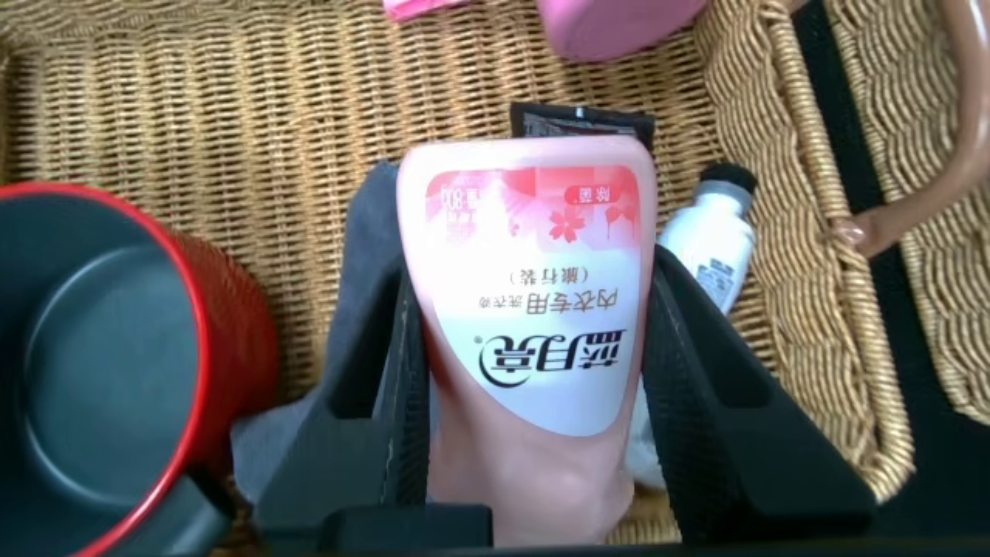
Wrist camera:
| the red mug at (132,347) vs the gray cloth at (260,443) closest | The gray cloth. |
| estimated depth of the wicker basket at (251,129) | 10.8 inches. |
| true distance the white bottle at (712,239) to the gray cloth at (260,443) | 8.1 inches. |
